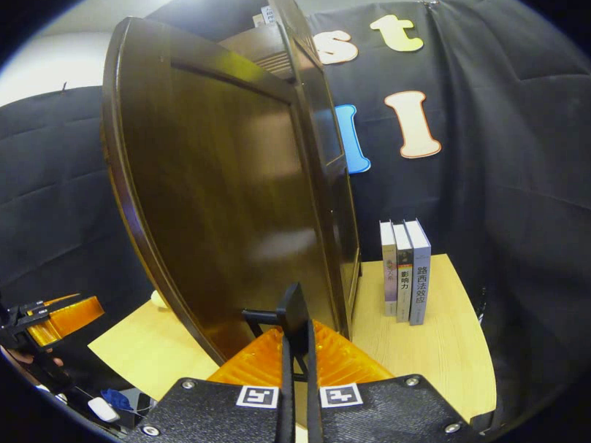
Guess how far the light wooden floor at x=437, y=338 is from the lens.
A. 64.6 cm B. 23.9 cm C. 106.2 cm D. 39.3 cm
D. 39.3 cm
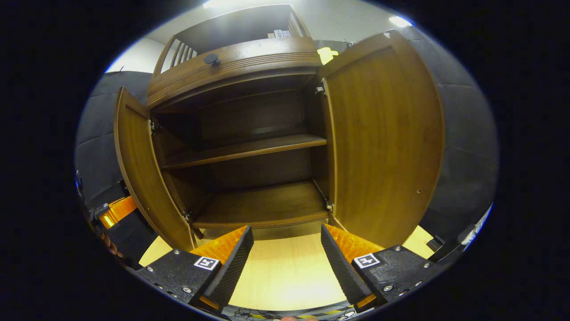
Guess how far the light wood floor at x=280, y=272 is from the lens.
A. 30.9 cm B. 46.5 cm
A. 30.9 cm
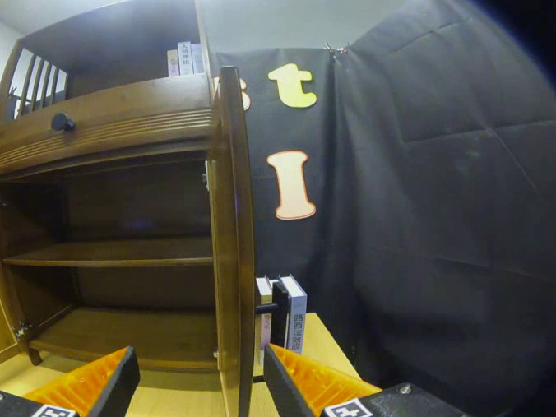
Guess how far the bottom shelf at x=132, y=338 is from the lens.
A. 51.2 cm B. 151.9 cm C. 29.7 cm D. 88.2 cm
A. 51.2 cm
